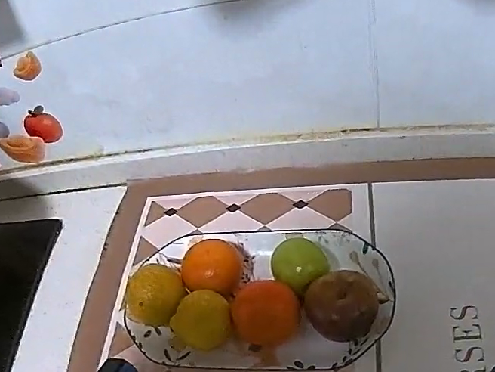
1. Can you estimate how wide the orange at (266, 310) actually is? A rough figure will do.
6 centimetres.
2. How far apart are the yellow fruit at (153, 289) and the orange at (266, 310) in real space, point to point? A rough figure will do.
11 centimetres.
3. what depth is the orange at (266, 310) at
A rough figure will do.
40 centimetres.
